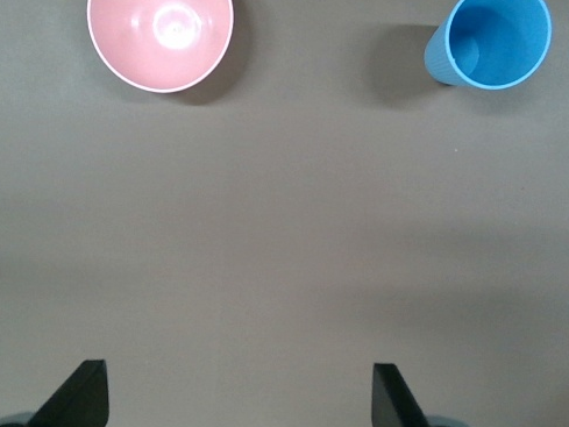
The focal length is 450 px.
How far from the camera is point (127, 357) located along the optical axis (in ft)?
1.721

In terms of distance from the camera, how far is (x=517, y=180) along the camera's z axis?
477mm

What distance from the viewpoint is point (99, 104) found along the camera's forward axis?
0.472 meters

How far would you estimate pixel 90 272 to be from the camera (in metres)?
0.506

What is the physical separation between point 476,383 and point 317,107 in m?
0.362

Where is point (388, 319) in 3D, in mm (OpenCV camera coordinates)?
(116, 119, 508)

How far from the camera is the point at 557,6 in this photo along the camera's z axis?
445mm

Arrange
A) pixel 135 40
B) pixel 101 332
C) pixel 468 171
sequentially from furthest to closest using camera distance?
pixel 101 332
pixel 468 171
pixel 135 40

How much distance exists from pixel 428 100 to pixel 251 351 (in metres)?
0.337

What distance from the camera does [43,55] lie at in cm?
46.3

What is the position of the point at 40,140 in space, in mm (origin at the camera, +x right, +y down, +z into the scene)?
(-266, -80, 479)

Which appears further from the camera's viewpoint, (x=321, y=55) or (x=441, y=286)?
(x=441, y=286)

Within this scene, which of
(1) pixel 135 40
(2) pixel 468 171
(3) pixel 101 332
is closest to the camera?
(1) pixel 135 40

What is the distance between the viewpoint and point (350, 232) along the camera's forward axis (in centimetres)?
49.1

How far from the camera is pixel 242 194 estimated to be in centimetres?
48.6

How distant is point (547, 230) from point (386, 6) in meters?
0.291

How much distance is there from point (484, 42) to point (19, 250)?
543mm

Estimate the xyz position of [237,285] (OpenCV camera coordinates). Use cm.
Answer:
(-5.2, 8.1, 50.4)

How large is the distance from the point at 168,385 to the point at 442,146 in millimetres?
413

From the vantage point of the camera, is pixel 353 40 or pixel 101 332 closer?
pixel 353 40

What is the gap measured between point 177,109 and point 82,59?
0.113 metres

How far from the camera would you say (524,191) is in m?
0.479
